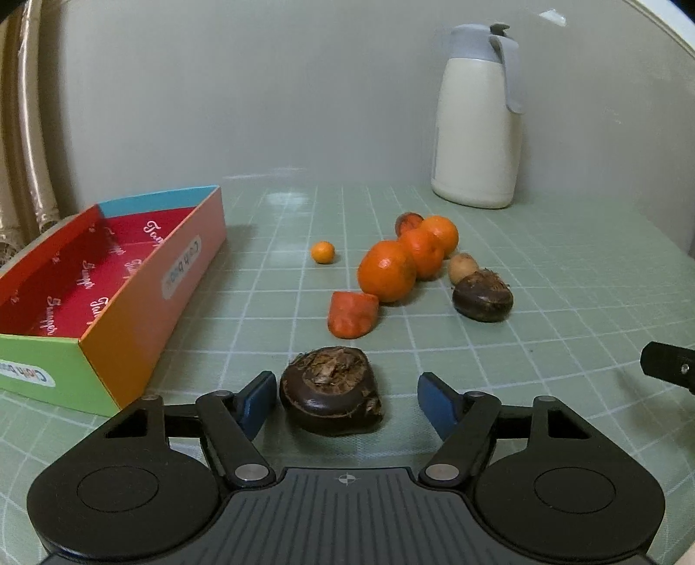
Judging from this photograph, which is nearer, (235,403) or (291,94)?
(235,403)

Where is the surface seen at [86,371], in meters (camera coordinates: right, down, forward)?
(-0.121, 0.034, 0.112)

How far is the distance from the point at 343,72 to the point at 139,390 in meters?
0.505

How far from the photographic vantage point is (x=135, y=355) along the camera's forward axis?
15.1 cm

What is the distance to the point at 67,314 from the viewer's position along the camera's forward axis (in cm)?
20.8

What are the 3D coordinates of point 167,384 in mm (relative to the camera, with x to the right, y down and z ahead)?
(-104, 50, 164)

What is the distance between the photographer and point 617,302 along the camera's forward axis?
23.1 centimetres

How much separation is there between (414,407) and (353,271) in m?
0.139

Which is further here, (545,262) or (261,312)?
(545,262)

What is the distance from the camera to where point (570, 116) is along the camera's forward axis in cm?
43.0

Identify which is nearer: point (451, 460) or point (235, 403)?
point (451, 460)

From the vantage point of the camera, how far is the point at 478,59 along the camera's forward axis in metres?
0.308

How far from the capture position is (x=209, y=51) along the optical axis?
1.272 ft

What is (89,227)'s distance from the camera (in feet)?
0.903

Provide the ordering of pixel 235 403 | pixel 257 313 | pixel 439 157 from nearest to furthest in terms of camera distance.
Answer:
pixel 235 403 < pixel 257 313 < pixel 439 157

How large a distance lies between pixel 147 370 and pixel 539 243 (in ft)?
1.310

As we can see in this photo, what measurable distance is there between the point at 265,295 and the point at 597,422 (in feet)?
0.794

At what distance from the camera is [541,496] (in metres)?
0.046

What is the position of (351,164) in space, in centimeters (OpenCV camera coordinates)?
(0.8, -22.4, 50.9)

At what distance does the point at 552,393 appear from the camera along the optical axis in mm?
156

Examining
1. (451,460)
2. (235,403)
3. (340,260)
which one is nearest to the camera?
(451,460)

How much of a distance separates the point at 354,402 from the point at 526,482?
89 millimetres

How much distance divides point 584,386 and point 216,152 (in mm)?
589
